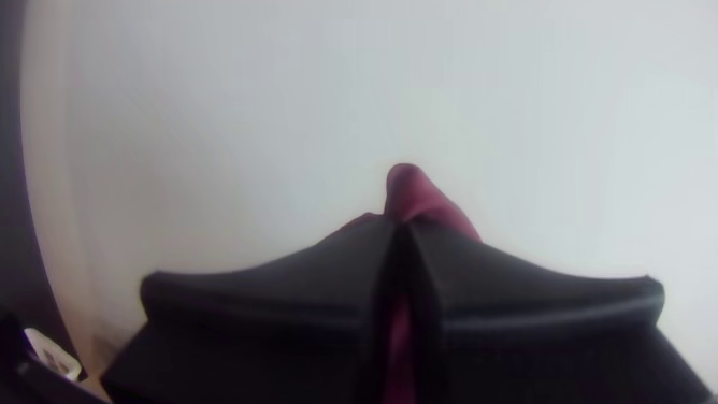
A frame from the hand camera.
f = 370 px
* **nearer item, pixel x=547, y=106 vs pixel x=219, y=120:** pixel x=547, y=106
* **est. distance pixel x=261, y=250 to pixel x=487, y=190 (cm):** 42.4
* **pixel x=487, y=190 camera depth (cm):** 54.1
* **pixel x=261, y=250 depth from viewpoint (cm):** 69.1
